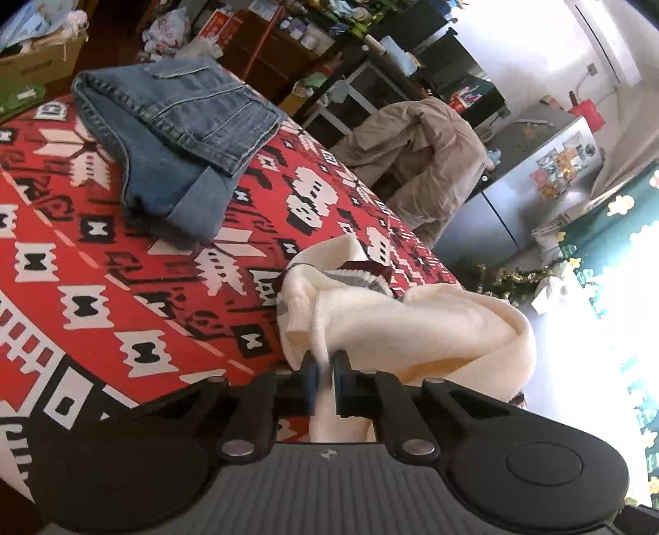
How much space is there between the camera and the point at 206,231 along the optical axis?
18.4 cm

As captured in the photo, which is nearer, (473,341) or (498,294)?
(473,341)

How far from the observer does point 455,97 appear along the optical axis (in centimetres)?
129.6

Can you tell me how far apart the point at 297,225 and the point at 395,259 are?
0.19m

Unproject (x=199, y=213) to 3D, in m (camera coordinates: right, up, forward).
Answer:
(-0.085, 0.048, 0.184)

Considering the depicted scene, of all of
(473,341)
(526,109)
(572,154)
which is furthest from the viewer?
(526,109)

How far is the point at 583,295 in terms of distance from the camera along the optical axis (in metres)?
1.04

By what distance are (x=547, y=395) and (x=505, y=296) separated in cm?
60.2

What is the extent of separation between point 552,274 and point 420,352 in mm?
1652

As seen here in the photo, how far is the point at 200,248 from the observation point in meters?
0.21

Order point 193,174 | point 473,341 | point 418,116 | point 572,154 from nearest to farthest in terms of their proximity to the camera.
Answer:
point 473,341, point 193,174, point 418,116, point 572,154

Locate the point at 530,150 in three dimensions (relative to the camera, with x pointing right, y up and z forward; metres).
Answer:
(1.086, 0.738, 1.274)

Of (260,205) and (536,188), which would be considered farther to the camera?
(536,188)

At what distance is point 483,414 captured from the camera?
2.87 inches

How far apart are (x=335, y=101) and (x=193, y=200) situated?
5.522ft

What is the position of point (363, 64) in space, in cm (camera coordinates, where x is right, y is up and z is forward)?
(19.5, 128.6, 142.4)

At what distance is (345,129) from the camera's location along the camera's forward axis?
5.528ft

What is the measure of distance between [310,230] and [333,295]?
181 mm

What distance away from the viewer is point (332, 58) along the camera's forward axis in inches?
52.35

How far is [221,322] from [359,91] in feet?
5.94

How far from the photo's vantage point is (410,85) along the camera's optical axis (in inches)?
48.12

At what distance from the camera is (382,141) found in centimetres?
103.8

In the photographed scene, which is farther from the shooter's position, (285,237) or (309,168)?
(309,168)
